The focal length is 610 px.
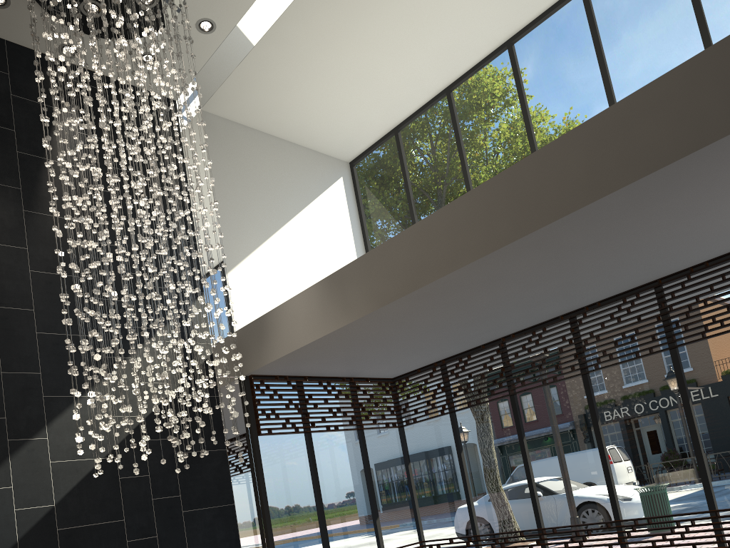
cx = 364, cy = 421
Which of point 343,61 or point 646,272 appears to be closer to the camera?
point 646,272

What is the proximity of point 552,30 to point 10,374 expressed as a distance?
6227mm

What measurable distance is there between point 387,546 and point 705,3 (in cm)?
619

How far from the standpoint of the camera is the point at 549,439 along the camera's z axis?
21.5 ft

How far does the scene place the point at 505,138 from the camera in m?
6.82

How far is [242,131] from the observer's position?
734 cm

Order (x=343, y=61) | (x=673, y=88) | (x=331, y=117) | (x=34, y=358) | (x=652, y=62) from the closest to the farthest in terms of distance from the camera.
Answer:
(x=673, y=88), (x=34, y=358), (x=652, y=62), (x=343, y=61), (x=331, y=117)

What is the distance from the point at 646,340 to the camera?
5796 millimetres

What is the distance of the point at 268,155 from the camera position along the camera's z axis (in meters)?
7.54

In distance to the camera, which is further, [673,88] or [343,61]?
[343,61]

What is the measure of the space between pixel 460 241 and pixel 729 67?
1826 mm

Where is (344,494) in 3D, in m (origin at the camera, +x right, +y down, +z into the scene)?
(-0.24, 0.85, 7.19)

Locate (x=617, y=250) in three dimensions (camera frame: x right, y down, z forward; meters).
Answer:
(1.93, -1.30, 4.68)

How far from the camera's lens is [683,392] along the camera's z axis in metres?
5.56

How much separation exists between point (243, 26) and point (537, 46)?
306 centimetres

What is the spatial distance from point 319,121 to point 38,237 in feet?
12.4

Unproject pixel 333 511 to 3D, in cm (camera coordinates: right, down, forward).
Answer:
(-36, 102, 702)

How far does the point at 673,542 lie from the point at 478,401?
2.51m

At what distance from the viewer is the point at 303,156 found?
26.1 ft

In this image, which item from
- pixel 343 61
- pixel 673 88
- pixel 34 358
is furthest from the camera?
pixel 343 61

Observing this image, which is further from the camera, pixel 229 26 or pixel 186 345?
pixel 229 26

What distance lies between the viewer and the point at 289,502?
6.63 meters

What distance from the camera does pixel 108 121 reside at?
5577mm
